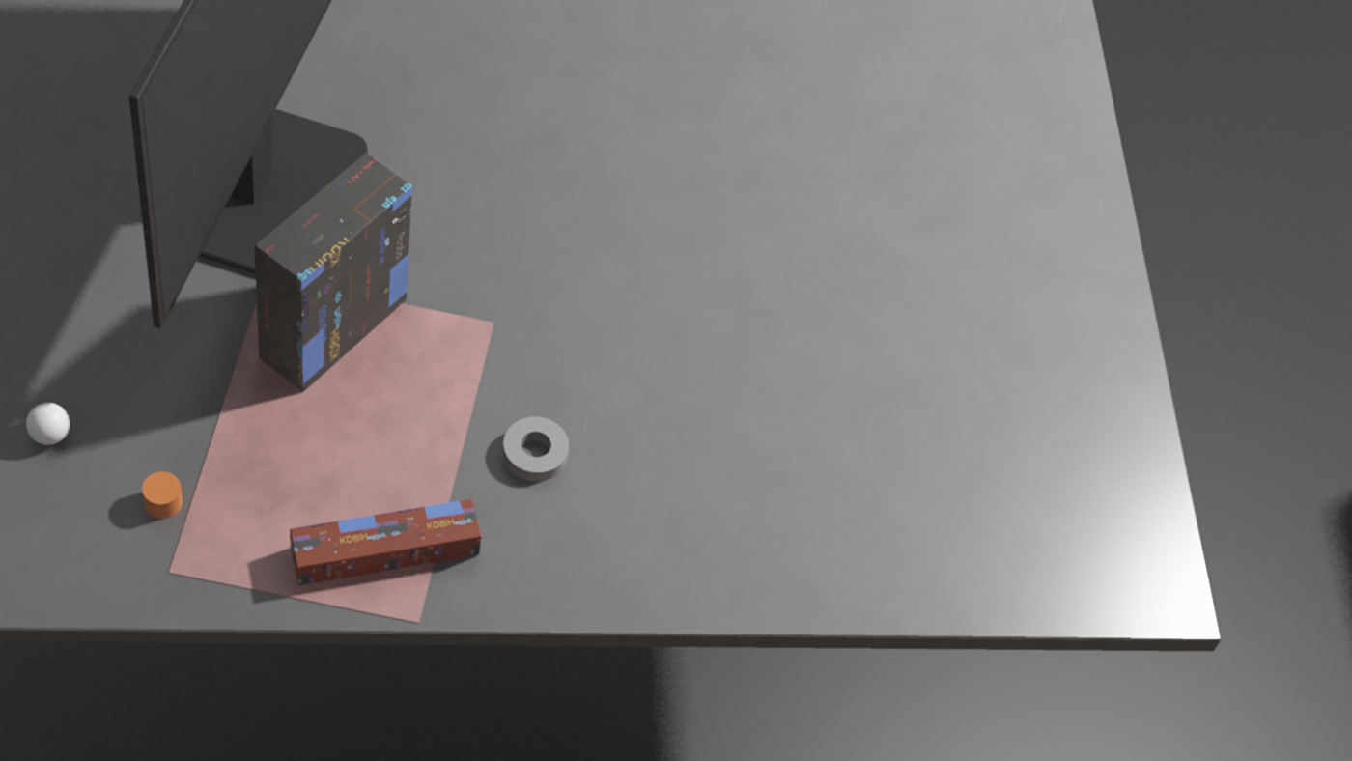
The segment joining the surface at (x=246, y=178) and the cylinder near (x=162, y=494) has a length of 0.4 metres.
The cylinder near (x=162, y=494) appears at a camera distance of 2.4 metres.
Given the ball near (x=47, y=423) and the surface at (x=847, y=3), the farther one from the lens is the surface at (x=847, y=3).
